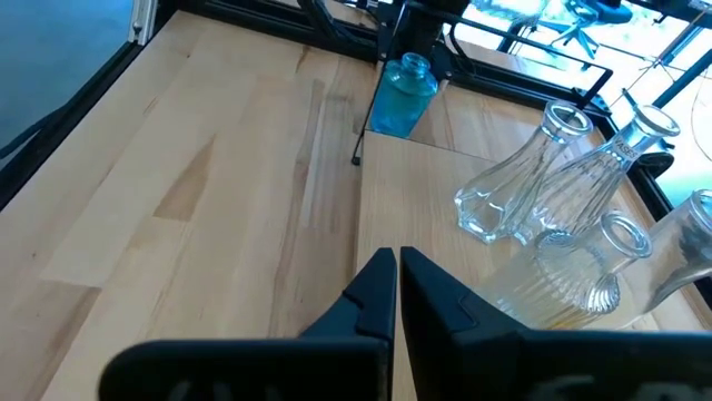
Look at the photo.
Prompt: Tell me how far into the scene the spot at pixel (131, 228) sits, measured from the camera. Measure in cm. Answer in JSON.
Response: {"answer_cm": 30}

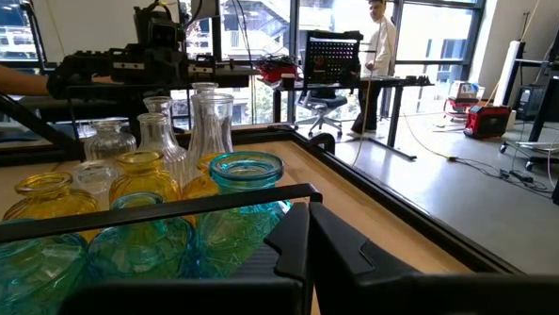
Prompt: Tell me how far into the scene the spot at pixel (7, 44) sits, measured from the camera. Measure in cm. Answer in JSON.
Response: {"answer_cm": 290}

